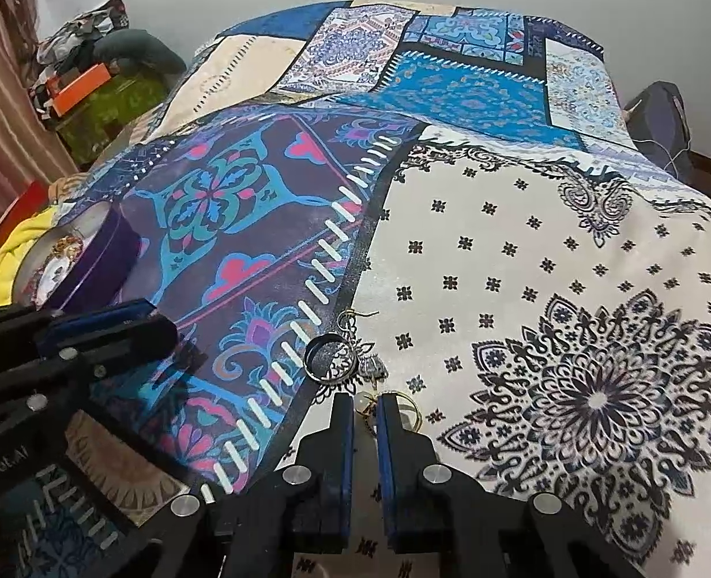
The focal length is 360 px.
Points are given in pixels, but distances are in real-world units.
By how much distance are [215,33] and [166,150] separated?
1458 millimetres

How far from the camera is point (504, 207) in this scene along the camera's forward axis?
0.516 feet

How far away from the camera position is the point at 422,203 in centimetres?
16.5

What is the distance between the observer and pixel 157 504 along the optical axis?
10.4 cm

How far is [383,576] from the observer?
83 mm

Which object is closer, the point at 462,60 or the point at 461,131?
the point at 461,131

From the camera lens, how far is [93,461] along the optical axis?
119 mm

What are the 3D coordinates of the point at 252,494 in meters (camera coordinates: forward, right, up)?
(0.068, -0.023, -0.045)

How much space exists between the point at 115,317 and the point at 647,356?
0.208m

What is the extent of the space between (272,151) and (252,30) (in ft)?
1.793

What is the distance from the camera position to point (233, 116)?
27.2 centimetres

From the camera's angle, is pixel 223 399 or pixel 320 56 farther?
pixel 320 56

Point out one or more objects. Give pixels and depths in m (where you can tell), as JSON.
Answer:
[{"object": "dark ring", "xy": [331, 359]}, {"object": "silver filigree earring", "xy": [369, 367], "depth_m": 0.142}, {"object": "gold hoop ring", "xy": [406, 407]}]

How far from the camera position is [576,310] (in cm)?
12.8

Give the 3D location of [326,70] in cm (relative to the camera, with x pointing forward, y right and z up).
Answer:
(46.7, -4.3, 33.2)

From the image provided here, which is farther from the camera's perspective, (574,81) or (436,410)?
(574,81)

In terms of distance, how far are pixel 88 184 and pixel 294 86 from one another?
0.316 m

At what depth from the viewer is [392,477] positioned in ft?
0.250
